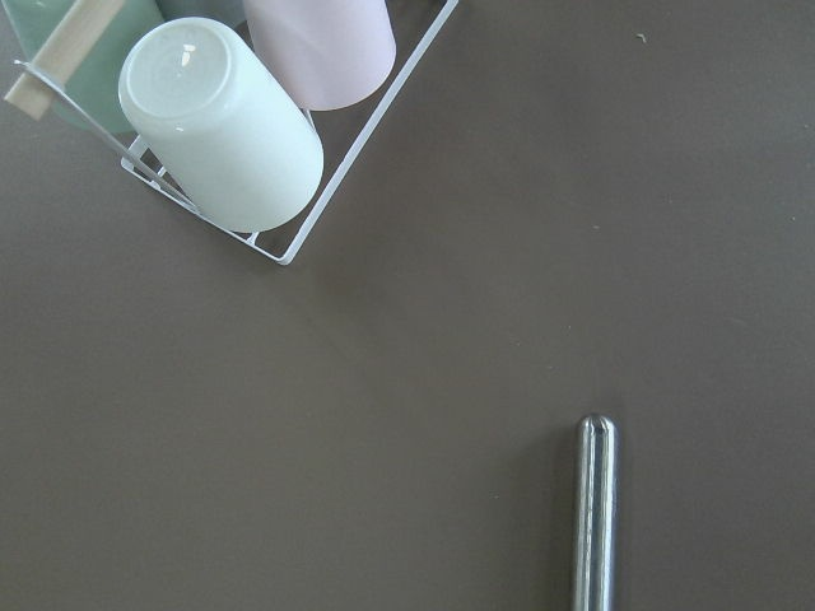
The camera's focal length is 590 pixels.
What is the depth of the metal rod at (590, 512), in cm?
32.5
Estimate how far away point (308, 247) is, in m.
0.391
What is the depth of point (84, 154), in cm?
41.0
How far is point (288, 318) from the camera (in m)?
0.385
